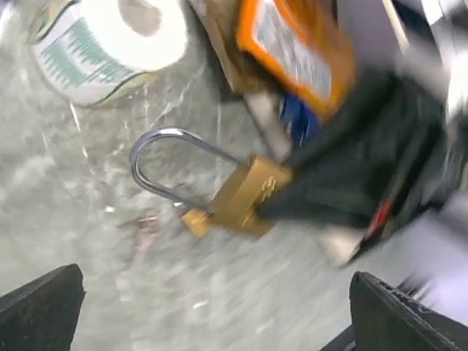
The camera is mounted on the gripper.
How far ahead of your fingertips is the padlock @ <257, 177>, counting only the way the gripper faces in inches? No need to be exact.
=> 5
if the hand moves 7 inches straight ahead, does it still fall short of the paper roll @ <112, 30>
Reply YES or NO.
=> YES
Check whether the padlock @ <257, 177> lies right of the TCP. Reply YES or NO.
=> YES
What direction, left or right, puts the gripper in line with the paper roll @ <112, 30>?
=> left
